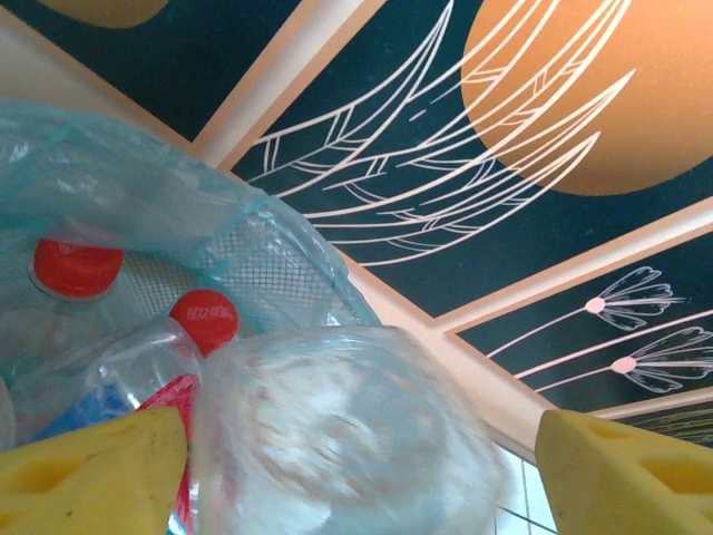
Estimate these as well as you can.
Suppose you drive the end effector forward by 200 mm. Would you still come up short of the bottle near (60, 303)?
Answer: No.
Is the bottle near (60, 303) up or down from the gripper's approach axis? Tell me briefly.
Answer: Go down.
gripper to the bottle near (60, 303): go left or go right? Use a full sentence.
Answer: With the gripper as reference, the bottle near (60, 303) sits to the left.
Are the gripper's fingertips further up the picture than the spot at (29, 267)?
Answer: No.
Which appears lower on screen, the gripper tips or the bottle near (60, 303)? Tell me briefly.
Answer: In the image, the gripper tips appear lower than the bottle near (60, 303).
